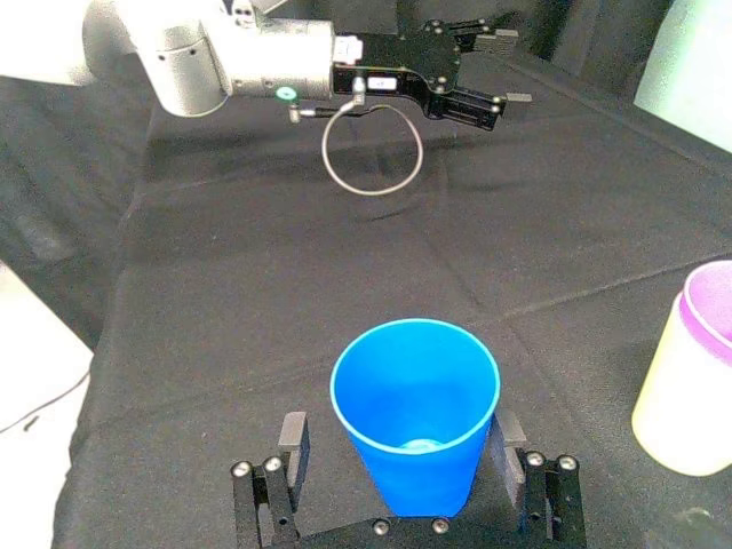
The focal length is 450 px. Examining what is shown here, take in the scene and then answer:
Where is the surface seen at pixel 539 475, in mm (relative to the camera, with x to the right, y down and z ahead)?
(55, 63, 146)

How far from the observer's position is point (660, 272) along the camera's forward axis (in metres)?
0.333

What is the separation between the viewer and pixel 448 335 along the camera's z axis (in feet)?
0.644

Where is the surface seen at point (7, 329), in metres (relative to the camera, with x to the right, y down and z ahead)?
(-0.957, 0.127, 1.176)

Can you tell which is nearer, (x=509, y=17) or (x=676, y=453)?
(x=676, y=453)

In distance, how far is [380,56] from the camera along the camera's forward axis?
1.109 feet

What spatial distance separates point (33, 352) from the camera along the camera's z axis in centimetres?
120.0

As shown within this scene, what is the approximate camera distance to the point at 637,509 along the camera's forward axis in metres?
0.211

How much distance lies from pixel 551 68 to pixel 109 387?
709mm

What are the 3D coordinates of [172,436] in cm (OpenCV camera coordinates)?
(-11.1, 8.6, 25.0)

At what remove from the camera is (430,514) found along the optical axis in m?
0.201

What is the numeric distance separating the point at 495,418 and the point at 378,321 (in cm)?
14.5

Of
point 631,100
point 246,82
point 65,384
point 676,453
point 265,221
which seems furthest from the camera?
point 65,384

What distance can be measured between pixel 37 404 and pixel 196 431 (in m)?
1.116

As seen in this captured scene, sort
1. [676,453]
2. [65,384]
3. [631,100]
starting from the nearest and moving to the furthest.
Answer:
[676,453] < [631,100] < [65,384]

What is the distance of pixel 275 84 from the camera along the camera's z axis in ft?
1.105

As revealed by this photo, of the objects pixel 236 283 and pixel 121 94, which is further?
pixel 121 94

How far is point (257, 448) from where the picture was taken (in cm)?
24.2

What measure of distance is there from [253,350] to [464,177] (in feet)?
0.896

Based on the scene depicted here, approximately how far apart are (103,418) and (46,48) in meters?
0.263

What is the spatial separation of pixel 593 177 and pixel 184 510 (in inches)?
17.10

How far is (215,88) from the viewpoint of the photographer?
350 millimetres
